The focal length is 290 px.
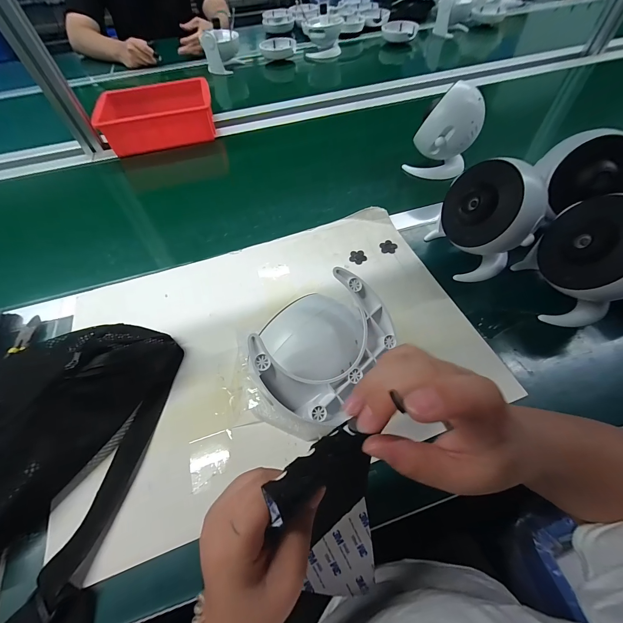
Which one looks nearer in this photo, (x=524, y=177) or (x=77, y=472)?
(x=77, y=472)

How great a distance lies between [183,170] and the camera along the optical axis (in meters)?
0.832

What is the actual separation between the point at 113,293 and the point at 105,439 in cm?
21.4

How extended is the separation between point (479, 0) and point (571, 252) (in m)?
1.332

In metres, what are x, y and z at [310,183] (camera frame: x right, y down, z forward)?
(-0.002, -0.429, 0.980)

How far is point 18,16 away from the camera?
0.494 metres

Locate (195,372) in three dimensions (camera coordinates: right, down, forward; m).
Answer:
(-0.140, 0.074, 0.355)

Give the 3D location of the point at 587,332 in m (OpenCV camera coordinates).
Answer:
(0.342, 0.026, 0.364)

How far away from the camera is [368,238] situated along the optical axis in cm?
46.8

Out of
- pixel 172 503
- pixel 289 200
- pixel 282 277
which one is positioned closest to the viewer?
pixel 172 503

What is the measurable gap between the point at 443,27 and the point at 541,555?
1442 millimetres

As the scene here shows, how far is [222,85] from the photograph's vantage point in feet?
3.088

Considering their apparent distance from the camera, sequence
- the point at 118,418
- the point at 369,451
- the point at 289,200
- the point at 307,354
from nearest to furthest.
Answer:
1. the point at 369,451
2. the point at 307,354
3. the point at 118,418
4. the point at 289,200

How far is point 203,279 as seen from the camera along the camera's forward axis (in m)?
0.446

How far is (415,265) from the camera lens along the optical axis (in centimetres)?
43.2

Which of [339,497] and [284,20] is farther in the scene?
[284,20]

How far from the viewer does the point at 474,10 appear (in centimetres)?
104.3

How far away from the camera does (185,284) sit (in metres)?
0.440

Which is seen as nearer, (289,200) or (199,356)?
(199,356)

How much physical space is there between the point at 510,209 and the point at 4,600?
618mm

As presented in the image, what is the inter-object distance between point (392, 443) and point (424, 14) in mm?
1658

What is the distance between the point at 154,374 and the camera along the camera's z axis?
33.9cm

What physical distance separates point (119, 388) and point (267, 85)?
3.526 feet
